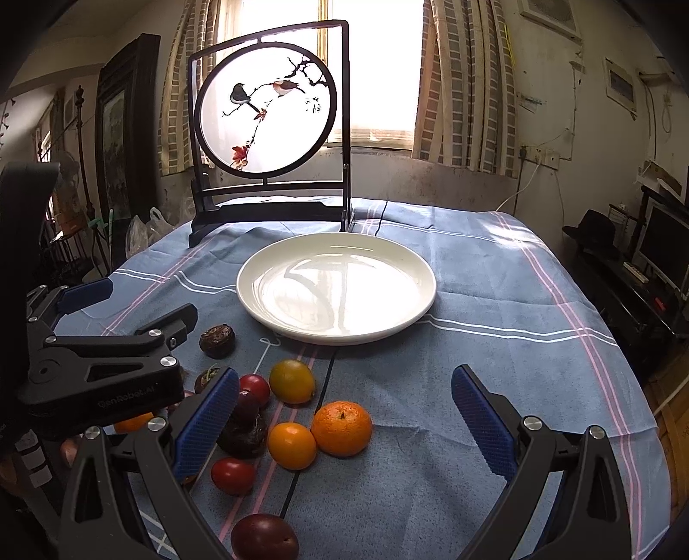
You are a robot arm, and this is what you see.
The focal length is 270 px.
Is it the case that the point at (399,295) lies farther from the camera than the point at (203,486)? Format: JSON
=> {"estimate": true}
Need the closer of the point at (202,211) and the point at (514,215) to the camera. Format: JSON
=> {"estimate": "point at (202,211)"}
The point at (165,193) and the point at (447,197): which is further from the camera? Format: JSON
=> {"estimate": "point at (165,193)"}
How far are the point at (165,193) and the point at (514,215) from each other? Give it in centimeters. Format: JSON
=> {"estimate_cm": 198.0}
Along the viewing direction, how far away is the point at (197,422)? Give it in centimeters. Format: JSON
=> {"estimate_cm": 7.0}
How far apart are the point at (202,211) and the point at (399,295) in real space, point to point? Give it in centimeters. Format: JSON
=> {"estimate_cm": 48.5}
